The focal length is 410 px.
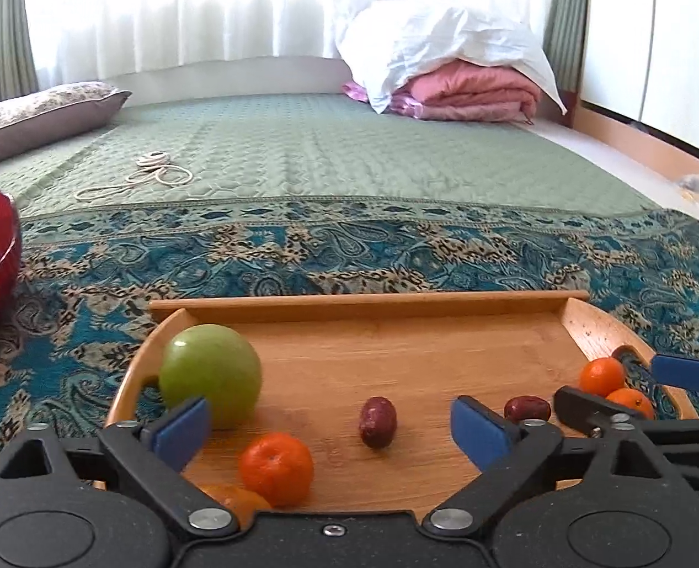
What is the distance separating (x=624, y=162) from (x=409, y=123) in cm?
71.3

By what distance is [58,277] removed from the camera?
335mm

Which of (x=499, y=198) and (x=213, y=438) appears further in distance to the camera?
(x=499, y=198)

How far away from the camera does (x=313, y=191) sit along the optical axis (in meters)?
0.566

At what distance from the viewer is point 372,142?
0.847m

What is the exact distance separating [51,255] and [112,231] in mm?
83

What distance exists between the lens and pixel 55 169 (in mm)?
631

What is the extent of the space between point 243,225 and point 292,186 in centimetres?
14.6

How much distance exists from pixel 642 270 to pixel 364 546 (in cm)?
53.7

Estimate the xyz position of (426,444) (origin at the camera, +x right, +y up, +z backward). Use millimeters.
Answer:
(45, -92, -221)

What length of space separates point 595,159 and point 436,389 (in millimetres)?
1051

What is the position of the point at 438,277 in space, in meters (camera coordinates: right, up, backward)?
(0.084, 0.006, -0.386)

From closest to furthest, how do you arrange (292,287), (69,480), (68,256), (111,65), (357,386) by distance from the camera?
(69,480) < (357,386) < (292,287) < (68,256) < (111,65)

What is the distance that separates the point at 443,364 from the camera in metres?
0.279

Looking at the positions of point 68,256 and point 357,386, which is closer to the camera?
point 357,386

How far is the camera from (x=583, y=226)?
1.801ft

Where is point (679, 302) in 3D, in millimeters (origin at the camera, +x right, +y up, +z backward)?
(387, -16, -367)

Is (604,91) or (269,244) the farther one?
(604,91)

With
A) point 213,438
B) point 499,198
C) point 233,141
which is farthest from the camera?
point 233,141

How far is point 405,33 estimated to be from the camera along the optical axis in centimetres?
109.3

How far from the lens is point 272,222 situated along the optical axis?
0.457 meters

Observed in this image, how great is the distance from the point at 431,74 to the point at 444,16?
229 millimetres

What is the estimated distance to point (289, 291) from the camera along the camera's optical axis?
34.3 cm
